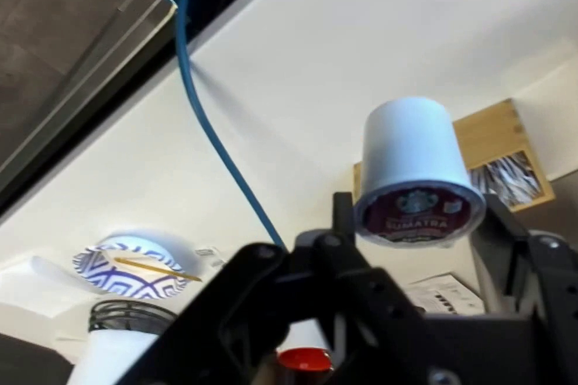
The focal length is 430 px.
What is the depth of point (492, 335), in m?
0.091
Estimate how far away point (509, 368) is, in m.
0.082
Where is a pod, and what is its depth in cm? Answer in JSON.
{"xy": [414, 146], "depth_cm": 15.7}
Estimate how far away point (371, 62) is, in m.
0.383
